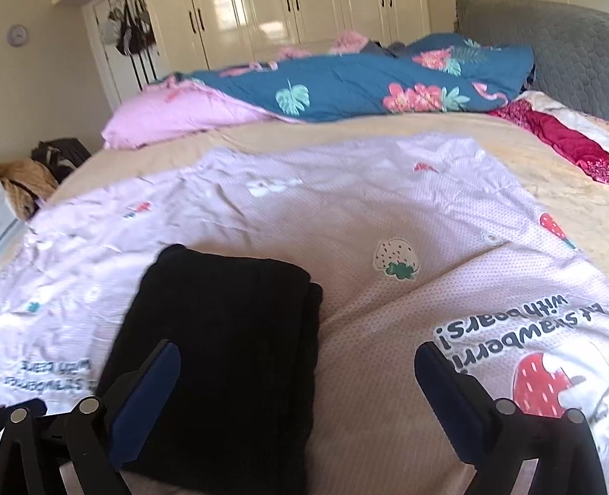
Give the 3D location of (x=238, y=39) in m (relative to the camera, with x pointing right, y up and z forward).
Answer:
(-0.536, 1.765, 1.957)

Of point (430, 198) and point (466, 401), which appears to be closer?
point (466, 401)

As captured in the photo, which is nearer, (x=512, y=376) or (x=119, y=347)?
(x=512, y=376)

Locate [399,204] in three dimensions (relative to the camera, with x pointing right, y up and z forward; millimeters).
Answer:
(141, 66, 417)

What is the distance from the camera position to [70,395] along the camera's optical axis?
237 mm

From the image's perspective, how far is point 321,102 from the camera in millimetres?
799

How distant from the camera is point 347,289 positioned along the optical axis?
0.313m

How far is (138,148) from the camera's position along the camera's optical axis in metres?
1.037

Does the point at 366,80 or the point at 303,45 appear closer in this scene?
the point at 366,80

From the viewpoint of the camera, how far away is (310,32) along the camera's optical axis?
6.475ft

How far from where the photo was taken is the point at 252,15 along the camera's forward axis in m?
1.821

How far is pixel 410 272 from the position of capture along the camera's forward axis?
314 mm

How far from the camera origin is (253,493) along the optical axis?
0.151 meters

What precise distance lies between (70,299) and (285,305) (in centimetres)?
38.8

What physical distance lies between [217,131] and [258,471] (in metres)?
1.004

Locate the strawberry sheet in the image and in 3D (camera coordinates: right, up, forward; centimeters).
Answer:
(395, 199), at (13.9, 7.4, 42.6)

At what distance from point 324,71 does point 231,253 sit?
2.270 ft

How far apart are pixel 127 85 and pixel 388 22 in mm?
2787
